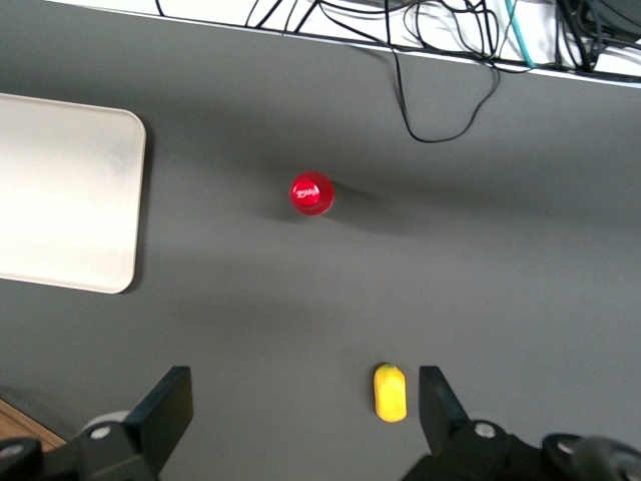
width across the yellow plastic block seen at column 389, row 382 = 4.2 cm
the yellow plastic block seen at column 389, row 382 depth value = 53.8 cm
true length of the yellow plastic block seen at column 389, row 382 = 8.0 cm
